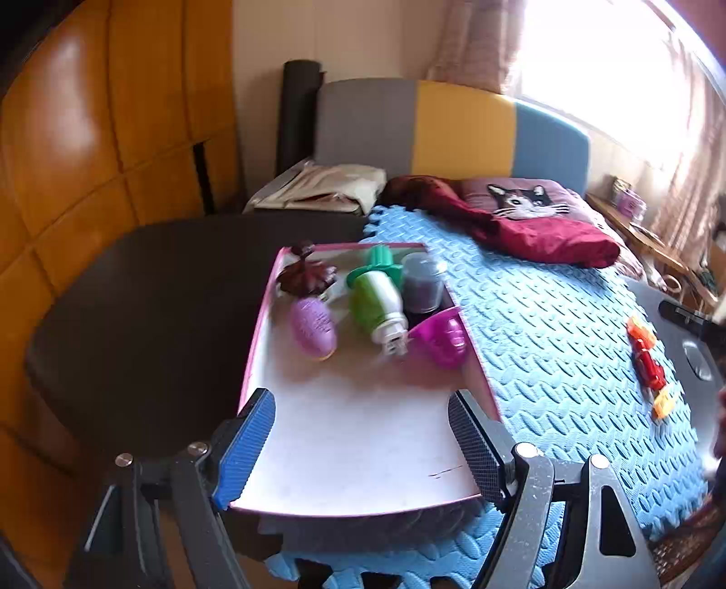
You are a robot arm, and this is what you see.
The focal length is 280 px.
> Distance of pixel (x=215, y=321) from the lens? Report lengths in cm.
Around 31.2 cm
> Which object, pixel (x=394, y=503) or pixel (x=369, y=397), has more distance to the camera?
Pixel (x=369, y=397)
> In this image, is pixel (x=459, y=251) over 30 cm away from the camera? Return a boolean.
True
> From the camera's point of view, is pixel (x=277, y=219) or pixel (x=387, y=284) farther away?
Pixel (x=277, y=219)
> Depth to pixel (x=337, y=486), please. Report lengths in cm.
Around 16.9 cm
